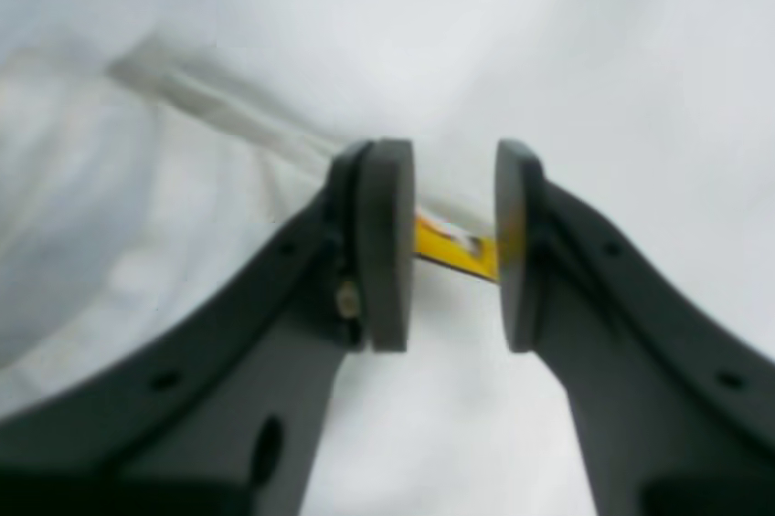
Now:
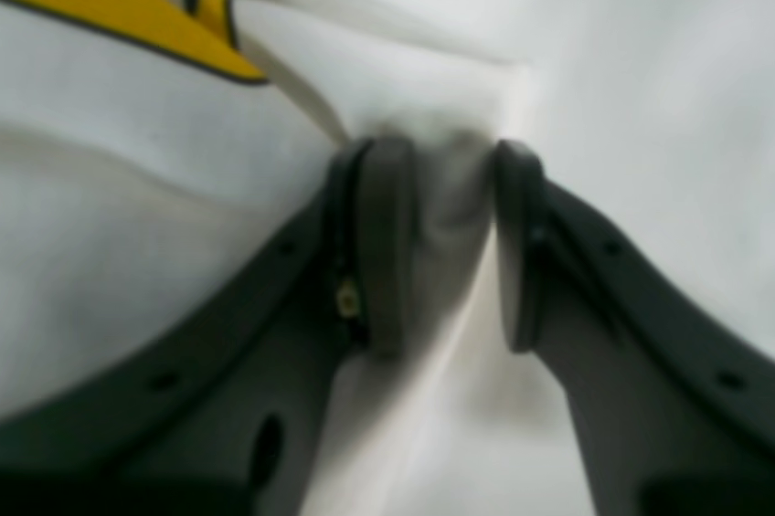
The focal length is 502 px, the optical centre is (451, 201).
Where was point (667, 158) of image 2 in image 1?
hidden
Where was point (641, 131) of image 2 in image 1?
hidden
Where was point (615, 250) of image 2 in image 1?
on the gripper
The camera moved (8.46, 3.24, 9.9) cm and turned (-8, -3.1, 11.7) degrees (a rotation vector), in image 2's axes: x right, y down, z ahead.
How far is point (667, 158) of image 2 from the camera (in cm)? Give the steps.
Match in image 1: hidden, so can't triangulate
Depth by eye ≈ 13.8 cm
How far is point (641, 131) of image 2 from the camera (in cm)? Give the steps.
Match in image 1: hidden, so can't triangulate
Depth by eye ≈ 13.9 cm
